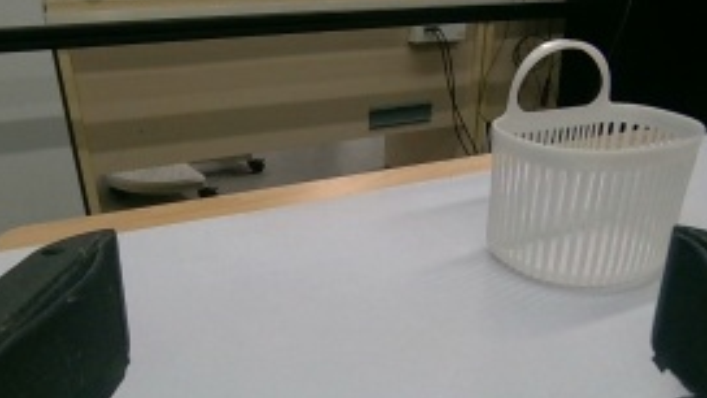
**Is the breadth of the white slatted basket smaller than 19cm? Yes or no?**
Yes

